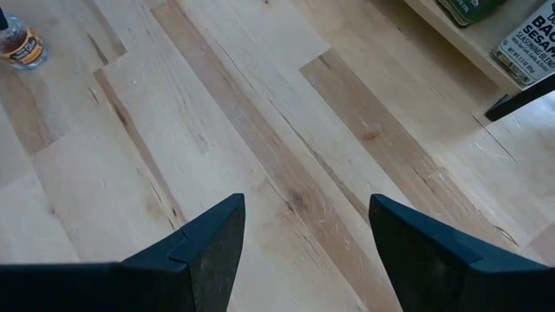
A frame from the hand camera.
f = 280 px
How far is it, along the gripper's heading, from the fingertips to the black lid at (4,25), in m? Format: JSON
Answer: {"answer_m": 0.193}
